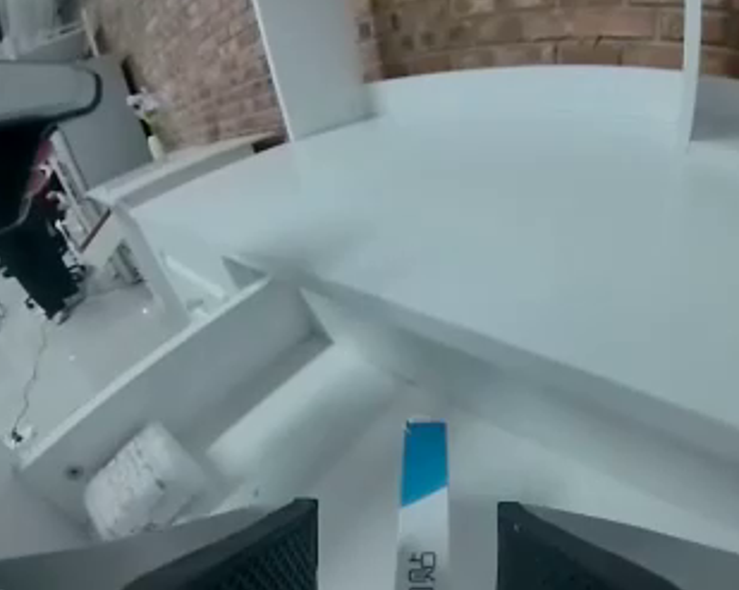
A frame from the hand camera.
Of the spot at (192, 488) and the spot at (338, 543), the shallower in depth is the spot at (338, 543).
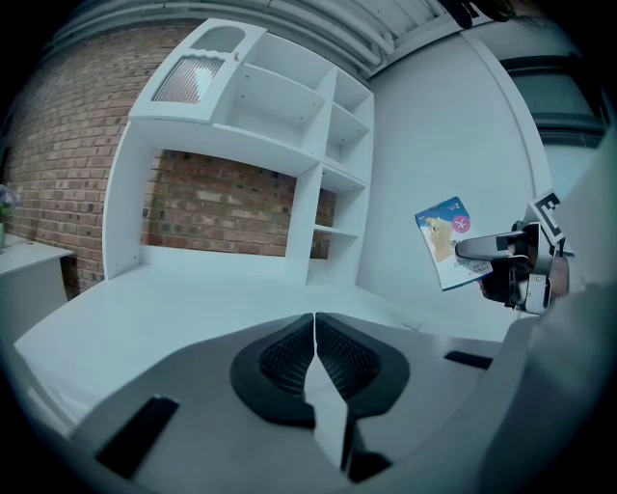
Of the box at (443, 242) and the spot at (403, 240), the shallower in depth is the box at (443, 242).
